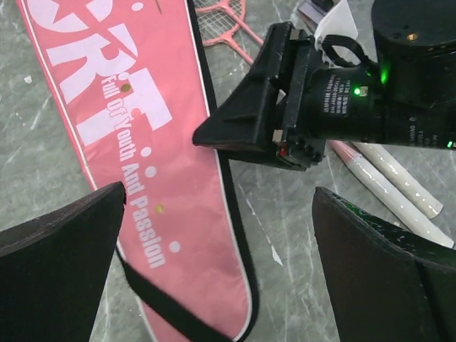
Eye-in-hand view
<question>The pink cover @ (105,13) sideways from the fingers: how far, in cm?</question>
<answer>16.0 cm to the left</answer>
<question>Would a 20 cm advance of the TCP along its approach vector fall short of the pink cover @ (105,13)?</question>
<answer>yes</answer>
